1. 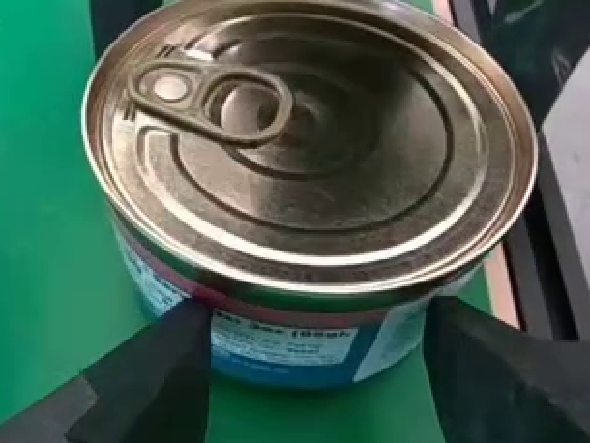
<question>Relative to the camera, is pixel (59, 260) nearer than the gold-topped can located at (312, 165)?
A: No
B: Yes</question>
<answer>A</answer>
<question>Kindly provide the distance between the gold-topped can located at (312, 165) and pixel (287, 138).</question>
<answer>0.7cm</answer>
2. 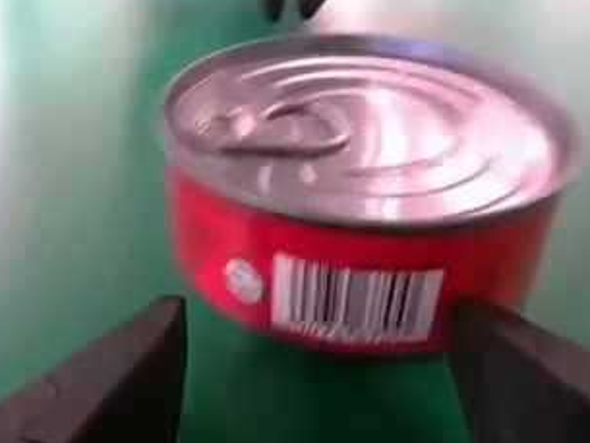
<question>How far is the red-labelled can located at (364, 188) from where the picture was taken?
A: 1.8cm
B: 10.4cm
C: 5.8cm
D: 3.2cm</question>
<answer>B</answer>
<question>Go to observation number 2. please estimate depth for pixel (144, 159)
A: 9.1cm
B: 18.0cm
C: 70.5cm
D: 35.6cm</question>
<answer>B</answer>
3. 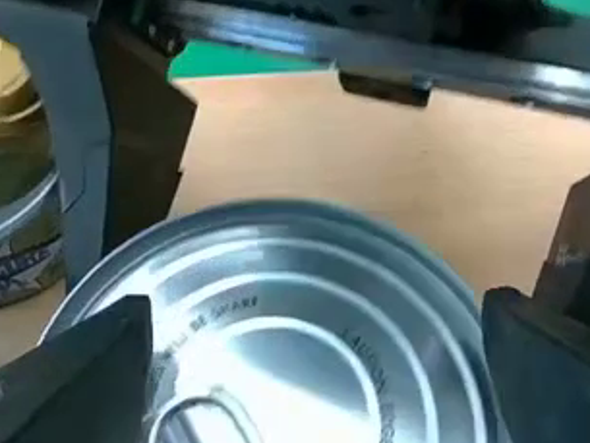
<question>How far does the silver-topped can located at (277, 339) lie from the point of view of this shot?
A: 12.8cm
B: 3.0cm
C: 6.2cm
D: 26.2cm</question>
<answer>A</answer>
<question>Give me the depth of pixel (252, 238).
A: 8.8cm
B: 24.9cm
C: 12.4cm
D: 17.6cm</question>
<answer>C</answer>
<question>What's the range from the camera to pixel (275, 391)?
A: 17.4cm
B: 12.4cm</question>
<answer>B</answer>
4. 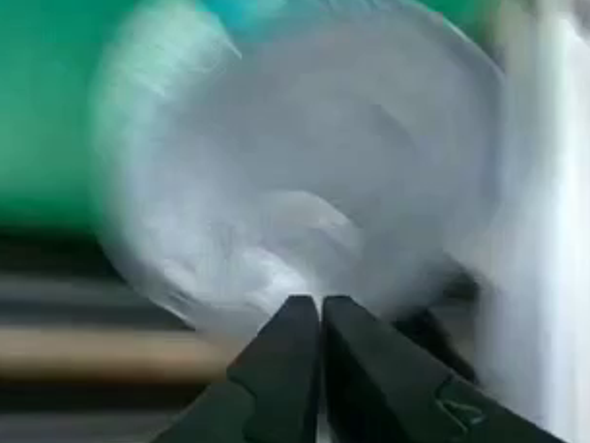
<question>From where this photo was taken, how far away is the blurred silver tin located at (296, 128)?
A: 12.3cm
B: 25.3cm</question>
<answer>A</answer>
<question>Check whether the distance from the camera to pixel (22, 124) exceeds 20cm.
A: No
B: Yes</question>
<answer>A</answer>
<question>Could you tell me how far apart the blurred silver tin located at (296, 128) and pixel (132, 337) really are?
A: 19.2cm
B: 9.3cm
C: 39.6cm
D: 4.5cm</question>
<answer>B</answer>
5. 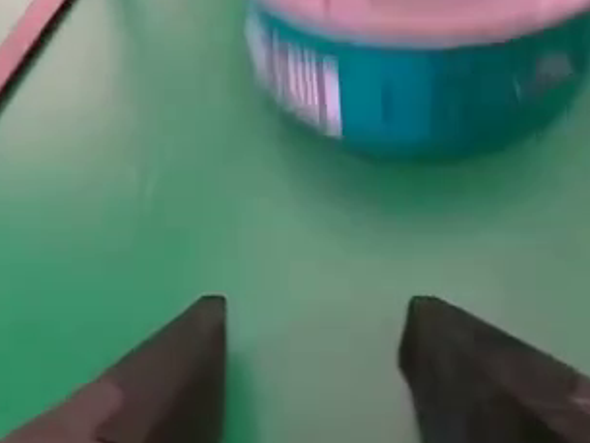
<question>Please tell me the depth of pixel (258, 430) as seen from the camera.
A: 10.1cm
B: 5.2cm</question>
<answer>A</answer>
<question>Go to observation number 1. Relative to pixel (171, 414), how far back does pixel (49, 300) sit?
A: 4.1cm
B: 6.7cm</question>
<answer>B</answer>
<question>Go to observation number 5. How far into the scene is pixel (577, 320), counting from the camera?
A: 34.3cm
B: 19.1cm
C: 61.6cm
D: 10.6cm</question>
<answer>D</answer>
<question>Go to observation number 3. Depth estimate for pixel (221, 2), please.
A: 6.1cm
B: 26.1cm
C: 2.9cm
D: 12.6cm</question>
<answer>D</answer>
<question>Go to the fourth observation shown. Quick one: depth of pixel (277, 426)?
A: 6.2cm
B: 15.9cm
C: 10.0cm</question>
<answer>A</answer>
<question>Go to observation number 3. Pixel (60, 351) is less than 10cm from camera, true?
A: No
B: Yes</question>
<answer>B</answer>
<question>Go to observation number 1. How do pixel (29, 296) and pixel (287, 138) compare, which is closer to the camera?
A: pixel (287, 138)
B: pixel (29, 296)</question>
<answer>A</answer>
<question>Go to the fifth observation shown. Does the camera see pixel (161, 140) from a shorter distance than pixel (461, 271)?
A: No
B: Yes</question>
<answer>A</answer>
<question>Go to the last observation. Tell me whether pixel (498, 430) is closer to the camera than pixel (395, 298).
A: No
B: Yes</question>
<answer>B</answer>
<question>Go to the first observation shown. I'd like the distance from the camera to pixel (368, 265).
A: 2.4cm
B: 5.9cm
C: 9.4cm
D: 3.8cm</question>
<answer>C</answer>
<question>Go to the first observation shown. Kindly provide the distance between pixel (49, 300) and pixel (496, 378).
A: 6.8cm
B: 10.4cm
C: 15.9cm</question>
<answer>B</answer>
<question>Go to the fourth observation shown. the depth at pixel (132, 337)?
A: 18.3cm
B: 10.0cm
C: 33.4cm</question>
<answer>A</answer>
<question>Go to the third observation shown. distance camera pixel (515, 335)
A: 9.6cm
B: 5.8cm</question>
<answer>A</answer>
